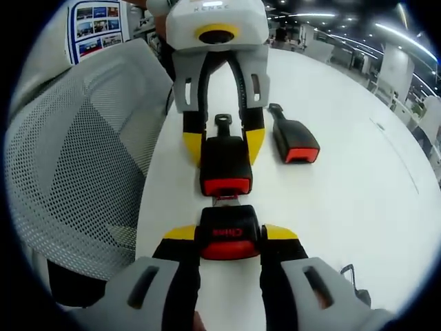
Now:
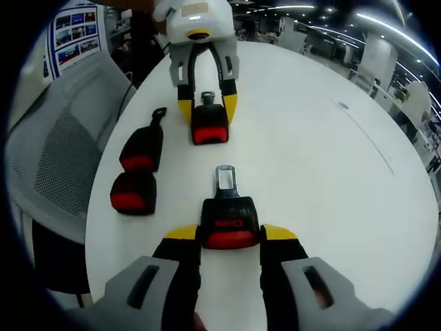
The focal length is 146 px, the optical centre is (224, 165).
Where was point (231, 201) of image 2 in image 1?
moved
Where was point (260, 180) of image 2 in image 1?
[341, 203]
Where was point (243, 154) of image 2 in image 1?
[324, 177]
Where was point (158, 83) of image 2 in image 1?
hidden
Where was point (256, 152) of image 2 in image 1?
[333, 175]
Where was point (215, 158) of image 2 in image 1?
[303, 180]
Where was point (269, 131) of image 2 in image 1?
[336, 153]
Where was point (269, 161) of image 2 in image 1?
[343, 184]
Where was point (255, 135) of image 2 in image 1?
[328, 157]
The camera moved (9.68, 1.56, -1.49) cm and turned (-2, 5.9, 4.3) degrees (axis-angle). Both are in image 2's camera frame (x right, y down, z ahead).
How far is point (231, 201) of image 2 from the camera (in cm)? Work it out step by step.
Match in image 1: it moved, so can't triangulate
Depth ≈ 13.1 cm
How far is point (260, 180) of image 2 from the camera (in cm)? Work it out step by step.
Match in image 1: (341, 203)
Lens distortion: too large to triangulate
Depth ≈ 17.4 cm
